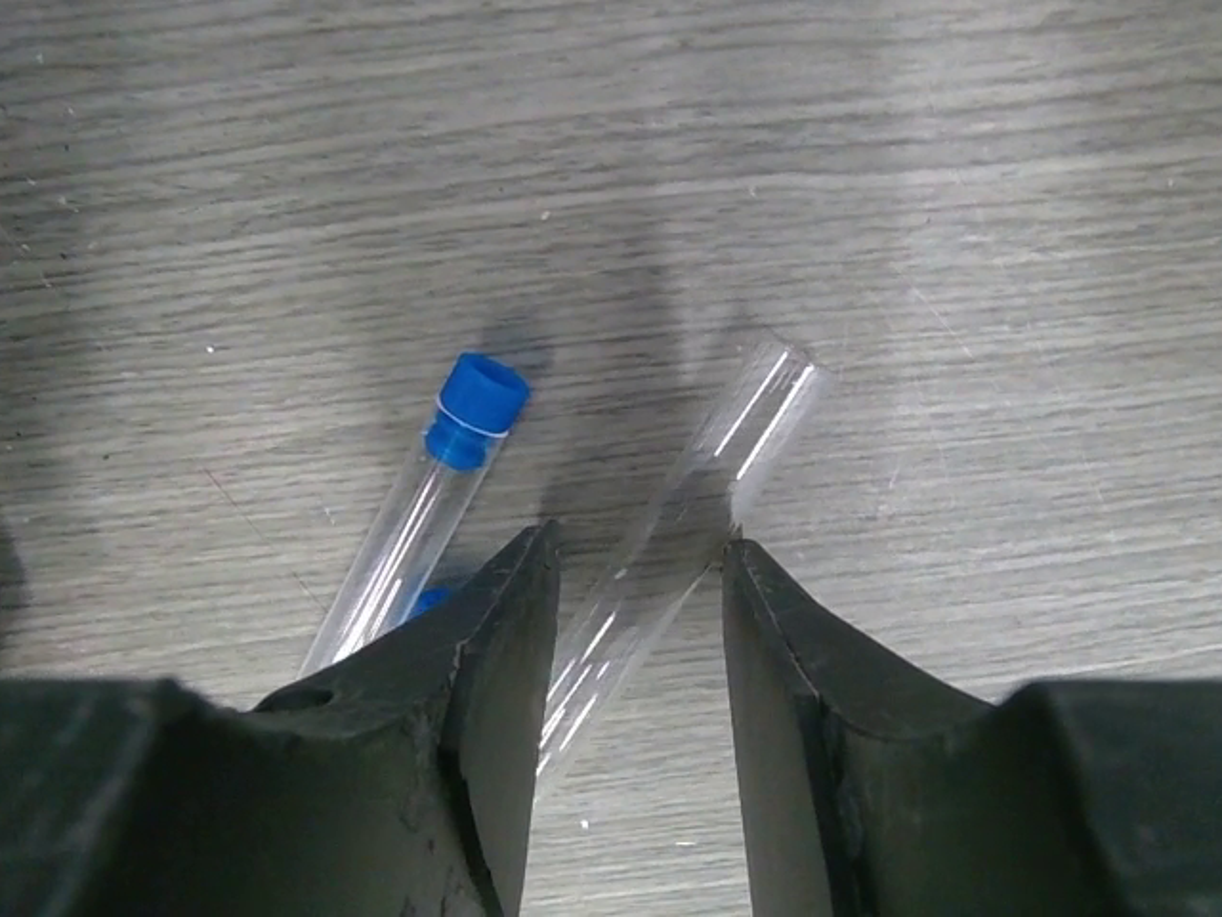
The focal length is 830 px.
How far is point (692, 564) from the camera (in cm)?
15.4
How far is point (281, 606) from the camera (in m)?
0.153
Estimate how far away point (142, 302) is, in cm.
13.6
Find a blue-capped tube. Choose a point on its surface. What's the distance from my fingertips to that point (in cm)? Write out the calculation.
Where the fingertips would meet: pixel (638, 555), depth ≈ 14.9 cm
Blue-capped tube: pixel (424, 507), depth ≈ 14.7 cm
Ahead = object depth - fingertip depth = 14.7 - 14.9 = -0.2 cm
Right of the fingertips ≈ -3.8 cm
Down from the fingertips ≈ -0.9 cm
Distance = √(ahead² + right² + down²) = √((-0.2)² + (-3.8)² + (-0.9)²) = 3.9 cm
